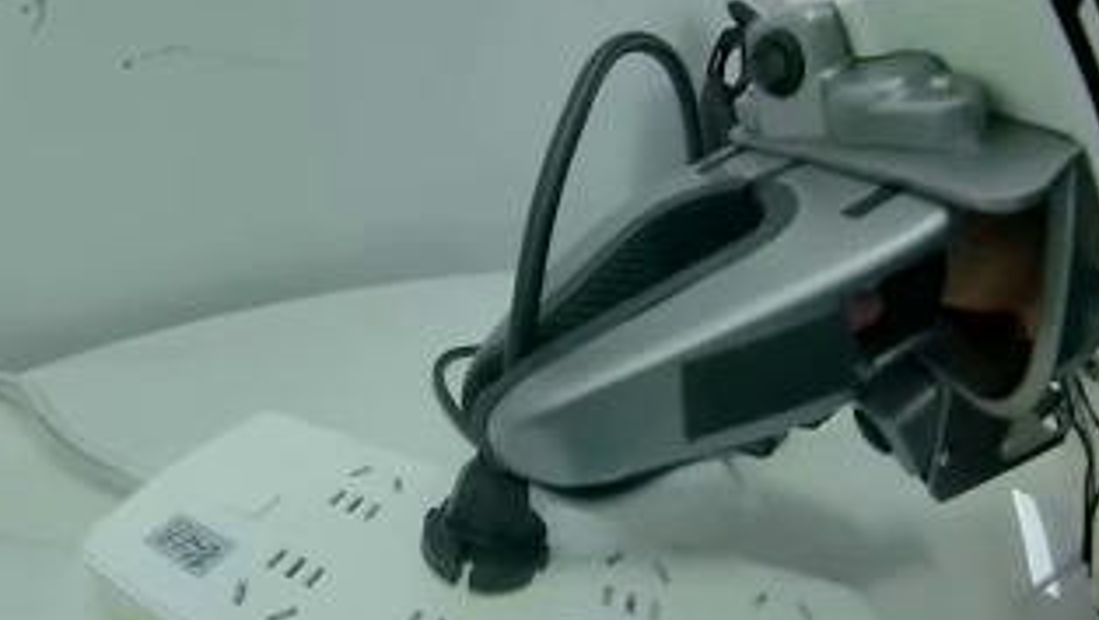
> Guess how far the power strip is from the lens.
~4.5 inches.
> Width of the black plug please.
~1.0 inches.
